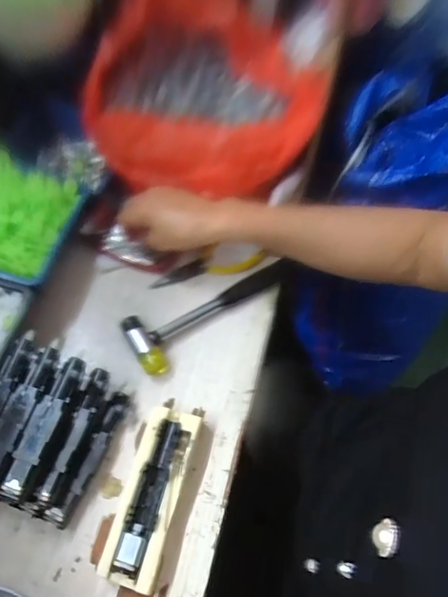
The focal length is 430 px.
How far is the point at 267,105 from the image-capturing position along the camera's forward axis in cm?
50.9

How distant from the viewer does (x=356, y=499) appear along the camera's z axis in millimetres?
394

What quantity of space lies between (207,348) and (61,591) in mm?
242

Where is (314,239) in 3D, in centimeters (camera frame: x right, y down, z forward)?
(8.3, -5.5, 41.0)

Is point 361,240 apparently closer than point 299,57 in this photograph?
Yes

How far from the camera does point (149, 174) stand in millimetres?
477

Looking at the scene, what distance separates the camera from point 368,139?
52.4 centimetres

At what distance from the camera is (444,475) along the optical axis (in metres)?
0.35

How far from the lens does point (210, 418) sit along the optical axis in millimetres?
402

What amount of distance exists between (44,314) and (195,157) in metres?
0.23

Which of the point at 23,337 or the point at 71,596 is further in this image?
the point at 23,337

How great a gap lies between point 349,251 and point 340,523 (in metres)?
0.25

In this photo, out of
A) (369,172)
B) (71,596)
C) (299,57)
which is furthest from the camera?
(299,57)

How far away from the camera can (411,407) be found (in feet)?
1.22

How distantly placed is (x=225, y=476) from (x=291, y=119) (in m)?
0.36

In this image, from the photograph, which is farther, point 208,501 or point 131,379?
point 131,379

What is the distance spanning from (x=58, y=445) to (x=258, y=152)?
336 mm

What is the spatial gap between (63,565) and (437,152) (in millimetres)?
551

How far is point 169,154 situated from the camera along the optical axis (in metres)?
0.45

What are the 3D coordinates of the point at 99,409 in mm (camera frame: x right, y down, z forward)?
(-115, 103, 386)

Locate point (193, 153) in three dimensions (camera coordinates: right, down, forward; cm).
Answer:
(-3.2, -14.9, 44.2)

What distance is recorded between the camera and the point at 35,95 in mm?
543

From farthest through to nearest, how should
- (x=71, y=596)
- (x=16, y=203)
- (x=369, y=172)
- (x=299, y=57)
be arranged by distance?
(x=299, y=57) → (x=369, y=172) → (x=16, y=203) → (x=71, y=596)
